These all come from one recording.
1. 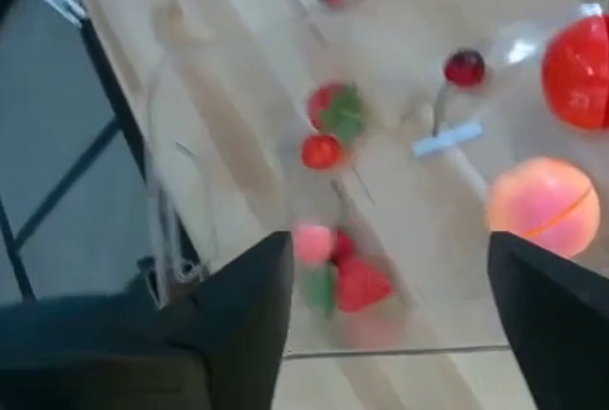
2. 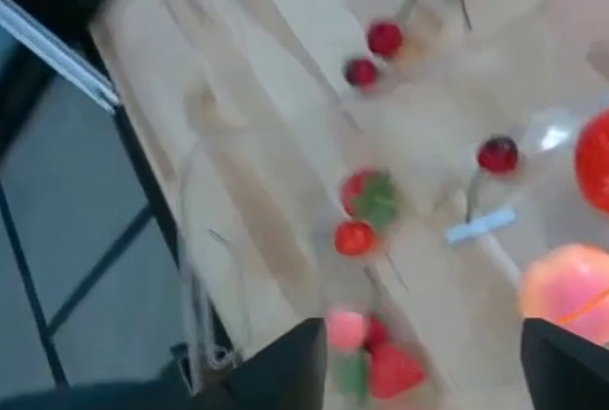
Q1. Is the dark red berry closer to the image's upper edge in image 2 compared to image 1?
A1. No.

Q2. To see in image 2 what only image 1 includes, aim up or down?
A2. Down.

